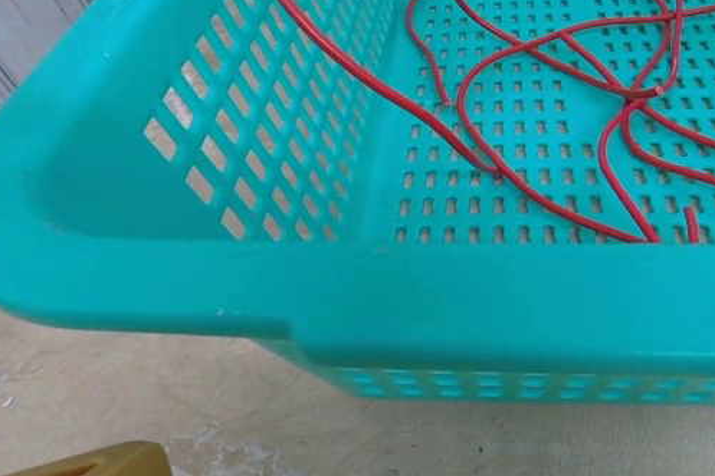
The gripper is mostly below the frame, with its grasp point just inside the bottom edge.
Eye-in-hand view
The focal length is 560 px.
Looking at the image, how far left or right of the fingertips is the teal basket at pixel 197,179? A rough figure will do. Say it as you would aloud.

fifty-six millimetres to the left

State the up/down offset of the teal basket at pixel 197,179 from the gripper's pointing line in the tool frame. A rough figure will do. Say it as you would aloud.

thirty-two millimetres up

